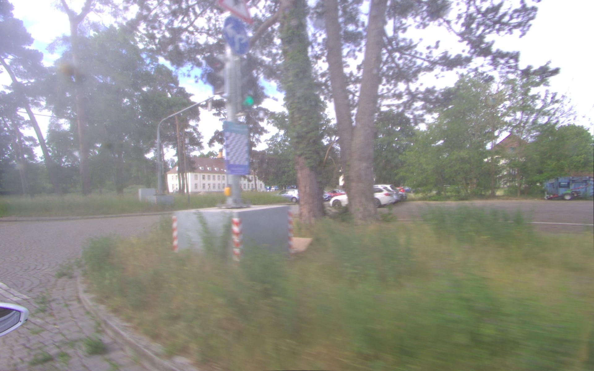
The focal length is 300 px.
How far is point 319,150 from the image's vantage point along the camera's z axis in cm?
774

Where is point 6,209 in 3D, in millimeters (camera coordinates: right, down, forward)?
(-18879, 1119, 19688)

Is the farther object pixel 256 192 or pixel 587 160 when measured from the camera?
pixel 587 160

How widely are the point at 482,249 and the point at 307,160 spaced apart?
4262 millimetres

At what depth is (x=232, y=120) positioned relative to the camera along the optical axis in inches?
200

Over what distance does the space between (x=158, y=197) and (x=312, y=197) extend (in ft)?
58.1

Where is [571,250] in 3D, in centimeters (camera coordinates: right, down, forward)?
(440, 92, 488)

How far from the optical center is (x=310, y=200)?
7.79 metres

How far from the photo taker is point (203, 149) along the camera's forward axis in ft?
241

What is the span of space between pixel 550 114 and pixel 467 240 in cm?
2340

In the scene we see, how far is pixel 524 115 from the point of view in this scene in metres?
25.1

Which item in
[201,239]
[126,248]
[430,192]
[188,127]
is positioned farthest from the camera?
[188,127]

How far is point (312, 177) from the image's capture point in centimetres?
776

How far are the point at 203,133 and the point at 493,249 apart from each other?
202ft

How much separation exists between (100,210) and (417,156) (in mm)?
25948

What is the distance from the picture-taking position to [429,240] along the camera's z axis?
5.48m

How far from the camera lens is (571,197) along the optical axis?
22.2m

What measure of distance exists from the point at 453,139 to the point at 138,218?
23.8 m

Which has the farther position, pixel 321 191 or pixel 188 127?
pixel 188 127

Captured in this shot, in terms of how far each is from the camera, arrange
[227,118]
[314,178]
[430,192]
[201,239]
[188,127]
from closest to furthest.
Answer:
[201,239], [227,118], [314,178], [430,192], [188,127]

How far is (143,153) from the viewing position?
34327 millimetres

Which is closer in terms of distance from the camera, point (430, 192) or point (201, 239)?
point (201, 239)

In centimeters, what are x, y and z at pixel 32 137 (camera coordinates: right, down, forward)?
(-4190, -812, 4804)
